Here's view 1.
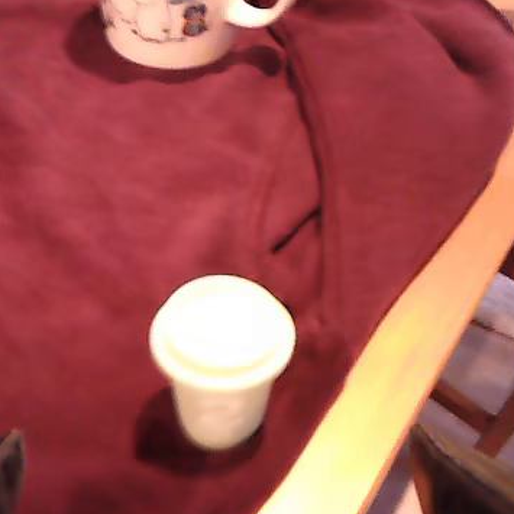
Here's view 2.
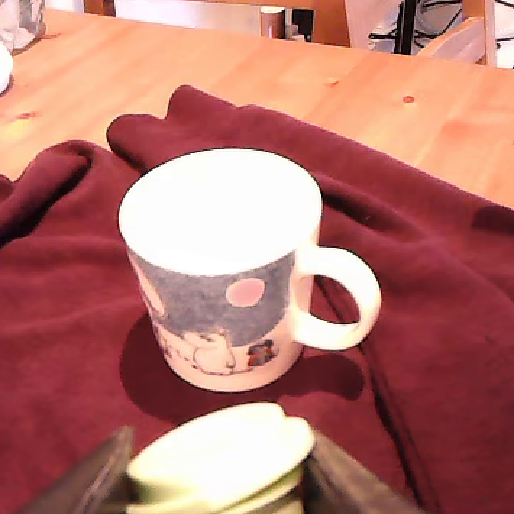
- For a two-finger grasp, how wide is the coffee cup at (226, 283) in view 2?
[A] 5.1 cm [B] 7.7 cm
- B
